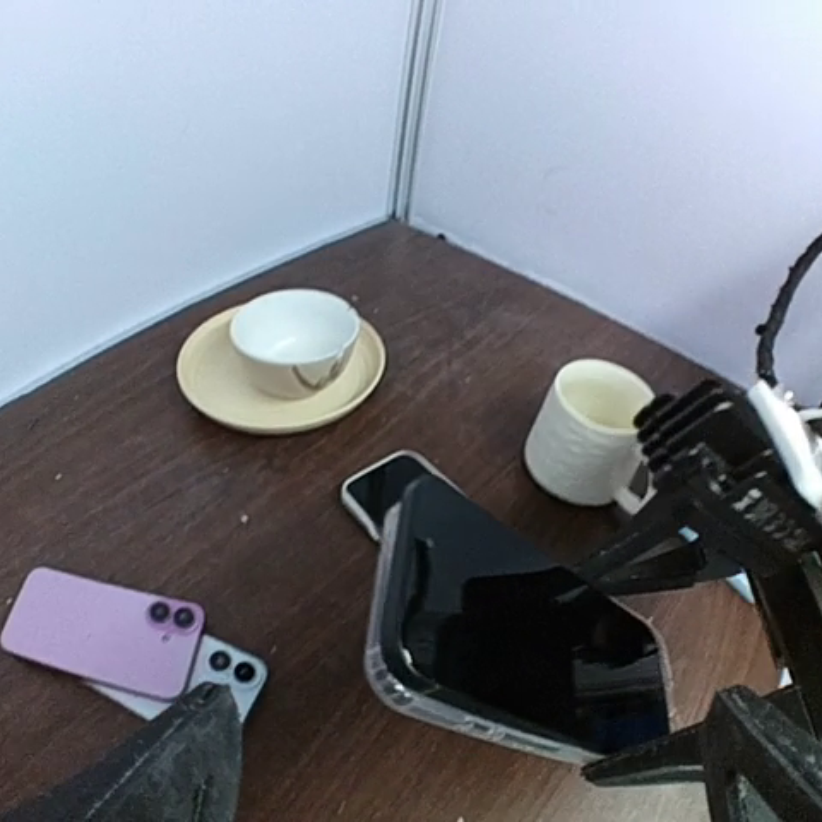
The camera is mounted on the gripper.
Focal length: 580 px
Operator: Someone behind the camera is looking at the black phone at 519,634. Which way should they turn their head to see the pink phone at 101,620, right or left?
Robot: left
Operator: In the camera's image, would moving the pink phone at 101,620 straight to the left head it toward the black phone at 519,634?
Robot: no
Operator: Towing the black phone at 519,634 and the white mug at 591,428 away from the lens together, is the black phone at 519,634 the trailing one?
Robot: yes
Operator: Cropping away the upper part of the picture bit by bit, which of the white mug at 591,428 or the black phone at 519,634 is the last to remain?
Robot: the black phone
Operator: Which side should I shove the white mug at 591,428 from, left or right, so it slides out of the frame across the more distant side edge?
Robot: right
